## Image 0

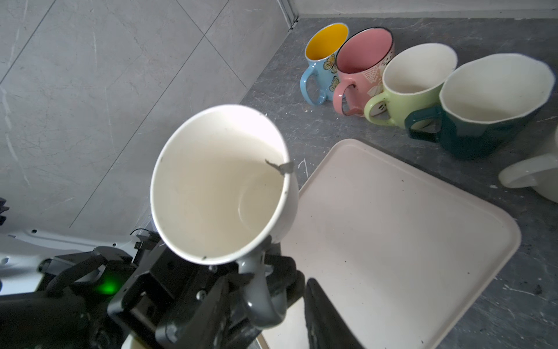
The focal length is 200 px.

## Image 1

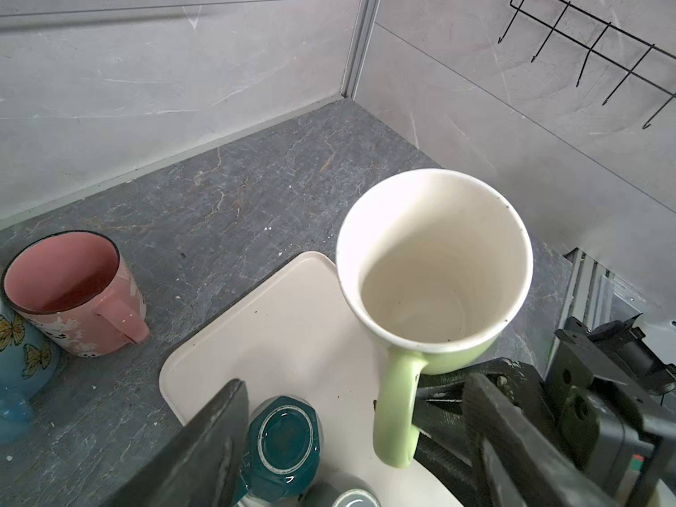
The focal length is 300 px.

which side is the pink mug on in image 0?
Right.
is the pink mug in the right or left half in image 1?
Left.
